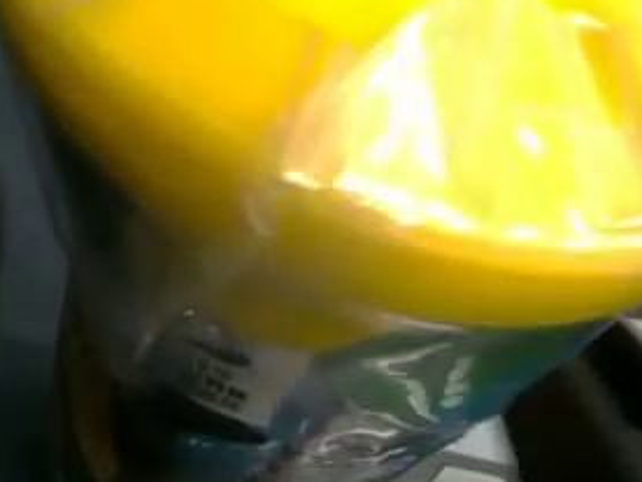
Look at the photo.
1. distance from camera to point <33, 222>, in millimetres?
259 mm.
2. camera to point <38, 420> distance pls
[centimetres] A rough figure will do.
23 cm.
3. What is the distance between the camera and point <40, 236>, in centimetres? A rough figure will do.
26 cm.
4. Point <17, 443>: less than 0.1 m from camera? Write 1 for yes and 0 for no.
0
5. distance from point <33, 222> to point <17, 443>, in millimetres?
79 mm.
